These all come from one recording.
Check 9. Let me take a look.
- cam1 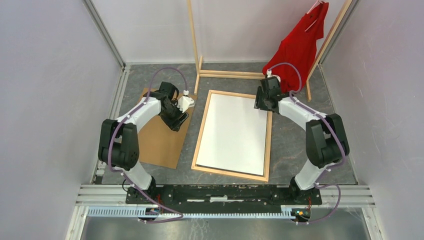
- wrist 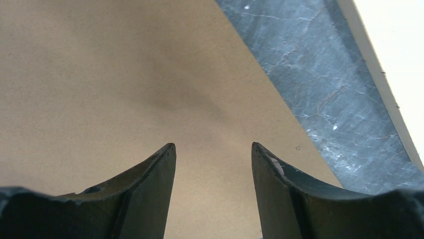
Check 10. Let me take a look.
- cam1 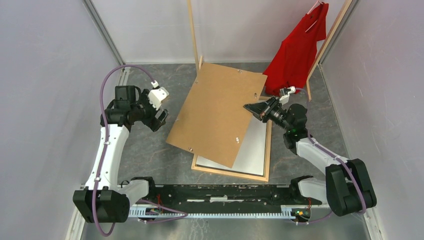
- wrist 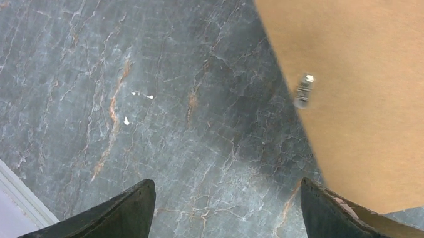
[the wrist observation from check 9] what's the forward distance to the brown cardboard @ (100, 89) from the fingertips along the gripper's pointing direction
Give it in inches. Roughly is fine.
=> 2
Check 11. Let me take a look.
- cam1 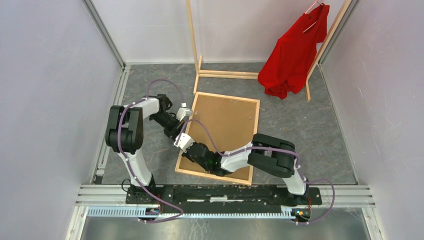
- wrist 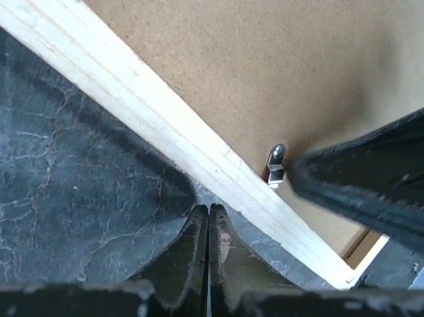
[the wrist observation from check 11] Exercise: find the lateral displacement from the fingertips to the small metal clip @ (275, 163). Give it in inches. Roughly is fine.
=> right by 1
